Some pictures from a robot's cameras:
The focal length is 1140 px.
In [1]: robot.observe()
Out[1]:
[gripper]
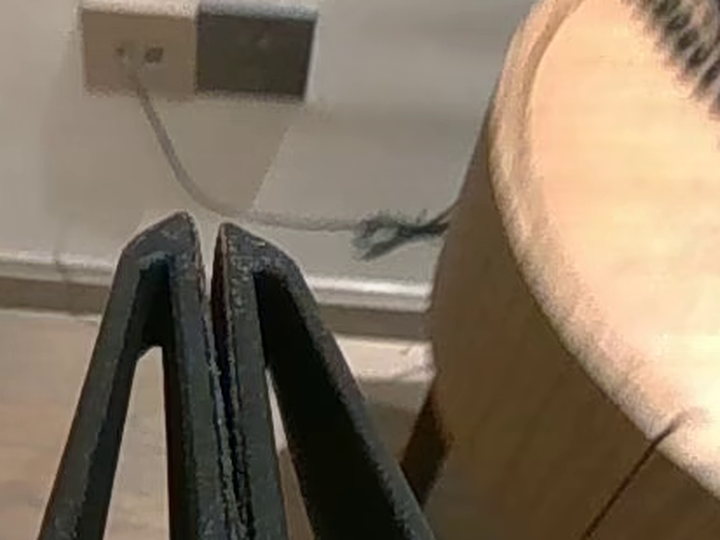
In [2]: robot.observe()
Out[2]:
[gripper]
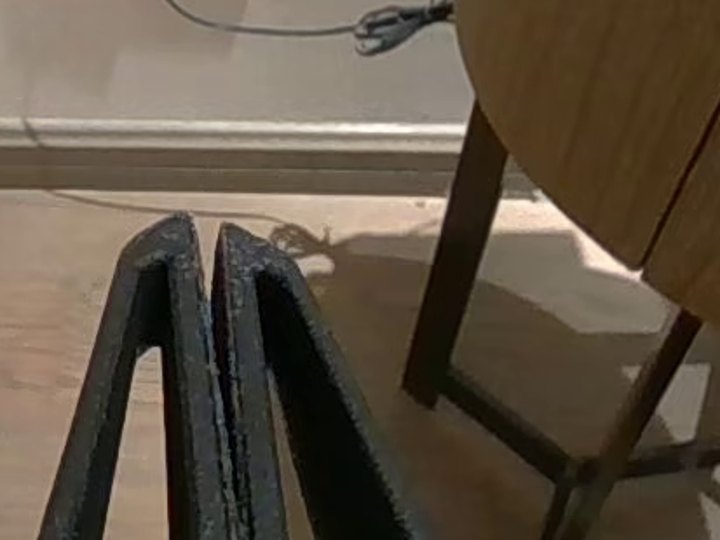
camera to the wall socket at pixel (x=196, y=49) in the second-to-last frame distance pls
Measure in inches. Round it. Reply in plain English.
The camera is separated from the wall socket at pixel (x=196, y=49) in the second-to-last frame by 33 inches.
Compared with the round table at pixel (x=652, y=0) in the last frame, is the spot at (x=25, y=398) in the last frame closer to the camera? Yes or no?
no
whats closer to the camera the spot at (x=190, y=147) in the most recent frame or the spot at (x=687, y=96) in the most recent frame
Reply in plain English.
Of the spot at (x=190, y=147) in the most recent frame and the spot at (x=687, y=96) in the most recent frame, the one in front from the camera's view is the spot at (x=687, y=96) in the most recent frame.
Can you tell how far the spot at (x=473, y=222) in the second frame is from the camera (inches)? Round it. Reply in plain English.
In camera coordinates, the spot at (x=473, y=222) in the second frame has a depth of 29 inches.
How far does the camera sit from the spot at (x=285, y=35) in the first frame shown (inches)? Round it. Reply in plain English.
The spot at (x=285, y=35) in the first frame shown is at a depth of 33 inches.
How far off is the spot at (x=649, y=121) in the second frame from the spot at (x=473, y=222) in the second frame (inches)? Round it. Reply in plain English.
The distance of the spot at (x=473, y=222) in the second frame from the spot at (x=649, y=121) in the second frame is about 13 inches.
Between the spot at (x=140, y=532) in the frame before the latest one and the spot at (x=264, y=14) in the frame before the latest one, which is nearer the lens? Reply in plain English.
Comparing how far the spot at (x=264, y=14) in the frame before the latest one and the spot at (x=140, y=532) in the frame before the latest one are from the camera, the nearer is the spot at (x=264, y=14) in the frame before the latest one.
